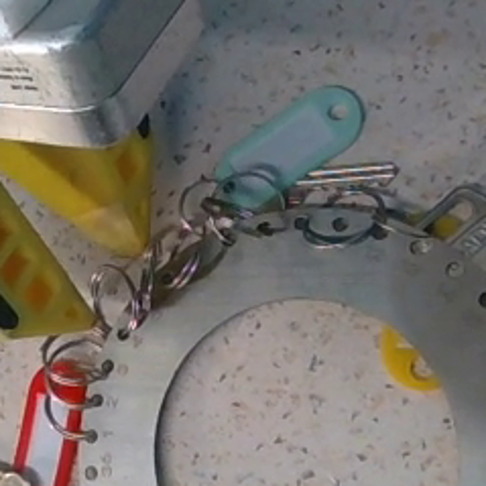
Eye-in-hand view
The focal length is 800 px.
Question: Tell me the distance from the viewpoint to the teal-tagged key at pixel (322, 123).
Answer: Roughly 24 cm.

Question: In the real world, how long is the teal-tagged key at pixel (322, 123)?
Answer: Roughly 5 cm.

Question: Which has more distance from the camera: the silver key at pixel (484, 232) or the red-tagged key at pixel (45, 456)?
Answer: The red-tagged key.

